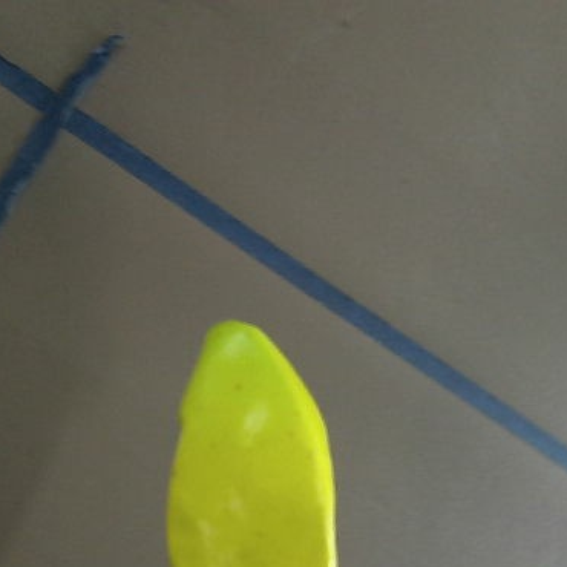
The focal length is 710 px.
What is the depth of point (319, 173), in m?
0.309
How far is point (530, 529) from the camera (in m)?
0.335
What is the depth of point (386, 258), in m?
0.317
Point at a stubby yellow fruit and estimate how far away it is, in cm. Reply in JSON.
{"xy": [253, 535], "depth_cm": 15.7}
